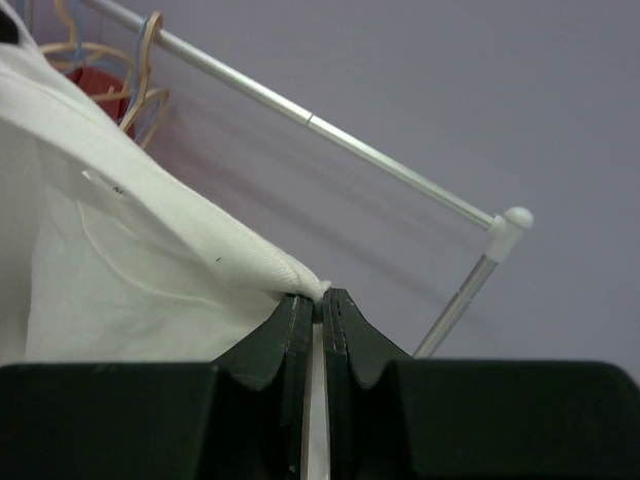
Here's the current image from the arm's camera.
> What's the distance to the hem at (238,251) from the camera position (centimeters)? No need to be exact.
The hem at (238,251) sits about 14 cm away.
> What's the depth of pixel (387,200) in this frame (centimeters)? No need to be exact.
68 cm.
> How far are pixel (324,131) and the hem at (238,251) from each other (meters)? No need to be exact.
About 0.35 m.
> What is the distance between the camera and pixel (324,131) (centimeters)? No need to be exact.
Maybe 47 cm.
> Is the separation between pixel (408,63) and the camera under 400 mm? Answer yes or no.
No
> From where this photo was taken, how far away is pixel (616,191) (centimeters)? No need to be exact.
That's 54 cm.
